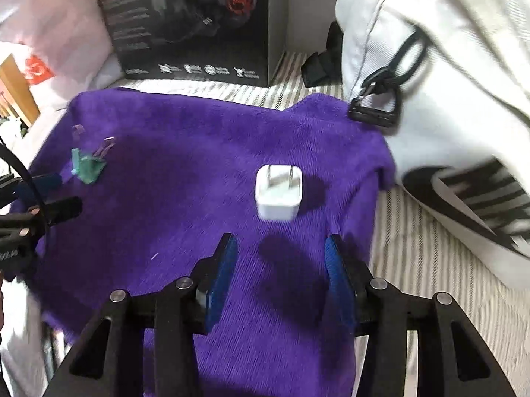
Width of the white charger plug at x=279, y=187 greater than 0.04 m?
No
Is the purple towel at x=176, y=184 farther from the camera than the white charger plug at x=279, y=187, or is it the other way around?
The purple towel
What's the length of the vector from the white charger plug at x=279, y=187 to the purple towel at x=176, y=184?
About 9 cm
